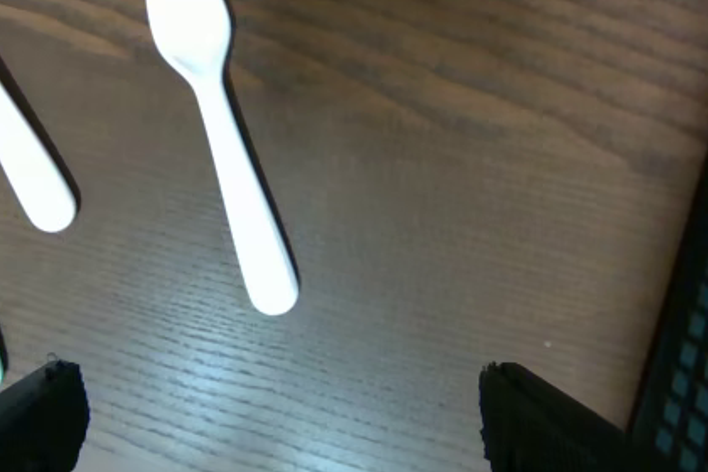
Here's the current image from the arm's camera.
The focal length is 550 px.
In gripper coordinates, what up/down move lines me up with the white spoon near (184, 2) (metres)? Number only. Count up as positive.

0.045

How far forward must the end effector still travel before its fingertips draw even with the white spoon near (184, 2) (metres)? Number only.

0.170

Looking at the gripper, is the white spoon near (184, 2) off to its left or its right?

left

